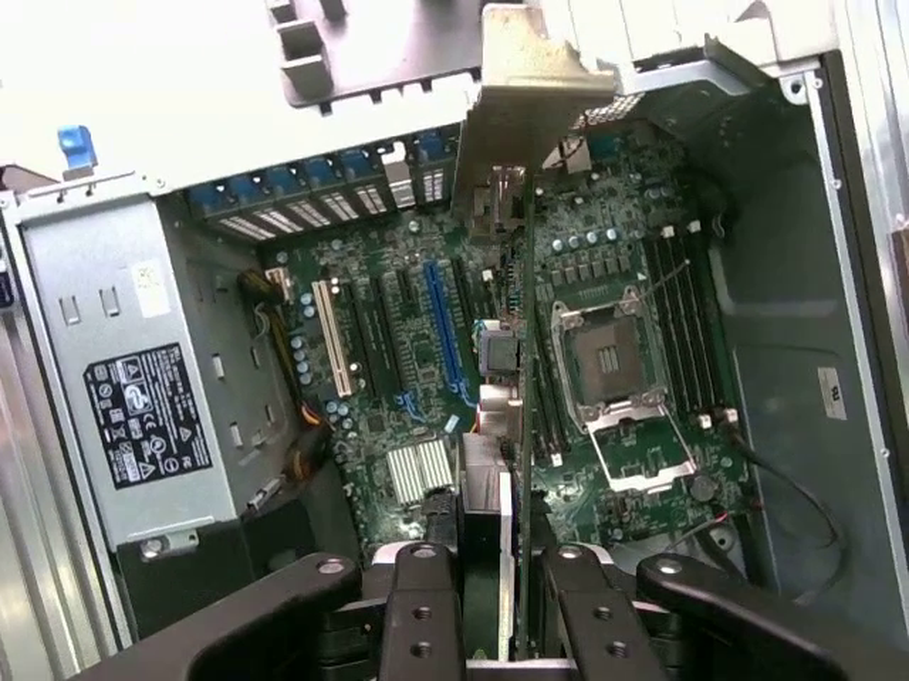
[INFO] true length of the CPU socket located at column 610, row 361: 5 inches
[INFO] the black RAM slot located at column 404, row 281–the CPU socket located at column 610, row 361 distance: 7 inches
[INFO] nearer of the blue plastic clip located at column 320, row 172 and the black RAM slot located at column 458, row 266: The blue plastic clip
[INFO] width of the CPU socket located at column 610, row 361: 3 inches
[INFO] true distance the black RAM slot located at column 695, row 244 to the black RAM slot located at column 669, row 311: 2 inches
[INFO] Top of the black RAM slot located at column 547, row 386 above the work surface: 1 inch
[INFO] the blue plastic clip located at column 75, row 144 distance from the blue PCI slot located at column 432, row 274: 9 inches
